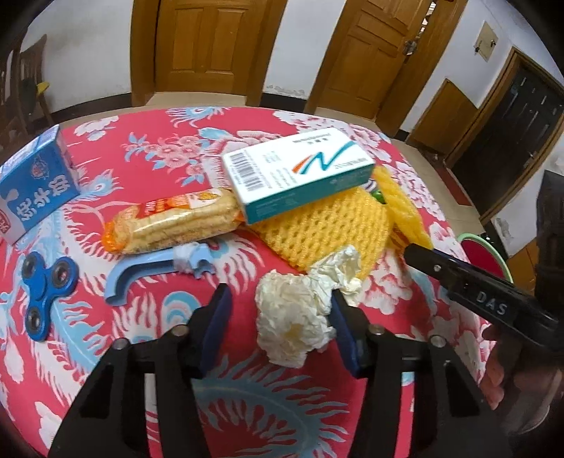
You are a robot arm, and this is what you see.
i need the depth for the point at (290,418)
roughly 3.6 in

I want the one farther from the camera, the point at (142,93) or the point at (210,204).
the point at (142,93)

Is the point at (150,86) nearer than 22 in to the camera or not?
no

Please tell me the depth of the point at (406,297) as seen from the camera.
roughly 6.1 in

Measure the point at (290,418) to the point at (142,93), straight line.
roughly 73.8 in

